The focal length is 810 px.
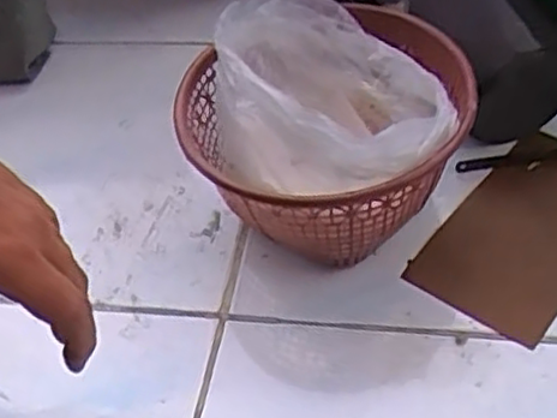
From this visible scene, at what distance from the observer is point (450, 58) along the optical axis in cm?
56.0

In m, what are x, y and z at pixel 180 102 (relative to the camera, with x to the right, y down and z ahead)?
(-0.068, -0.074, 0.569)

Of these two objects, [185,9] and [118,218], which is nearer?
[118,218]

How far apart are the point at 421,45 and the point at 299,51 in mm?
90

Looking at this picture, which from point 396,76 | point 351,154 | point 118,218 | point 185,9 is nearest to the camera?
point 351,154

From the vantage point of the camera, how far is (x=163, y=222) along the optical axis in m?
0.622

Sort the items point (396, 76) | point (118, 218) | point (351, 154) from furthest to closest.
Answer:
point (118, 218), point (396, 76), point (351, 154)

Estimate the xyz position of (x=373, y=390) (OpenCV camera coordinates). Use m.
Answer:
(0.060, 0.115, 0.507)

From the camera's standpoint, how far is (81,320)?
1.197ft

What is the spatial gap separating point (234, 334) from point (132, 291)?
0.277 feet

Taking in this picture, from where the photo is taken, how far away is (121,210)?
636 mm

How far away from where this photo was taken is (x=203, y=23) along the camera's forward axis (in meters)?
0.786

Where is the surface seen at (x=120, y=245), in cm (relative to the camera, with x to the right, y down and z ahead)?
(-11.9, 2.8, 61.3)

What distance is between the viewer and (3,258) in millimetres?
329

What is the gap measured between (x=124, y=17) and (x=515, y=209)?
449 millimetres

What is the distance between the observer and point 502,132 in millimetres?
656

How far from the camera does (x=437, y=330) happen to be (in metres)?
0.526

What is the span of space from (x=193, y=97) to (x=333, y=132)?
0.146m

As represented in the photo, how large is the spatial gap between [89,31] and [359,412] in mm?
511

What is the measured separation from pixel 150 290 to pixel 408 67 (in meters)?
0.239

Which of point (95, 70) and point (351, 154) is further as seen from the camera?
point (95, 70)

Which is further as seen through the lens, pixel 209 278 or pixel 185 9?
pixel 185 9

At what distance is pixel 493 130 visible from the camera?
2.139 feet
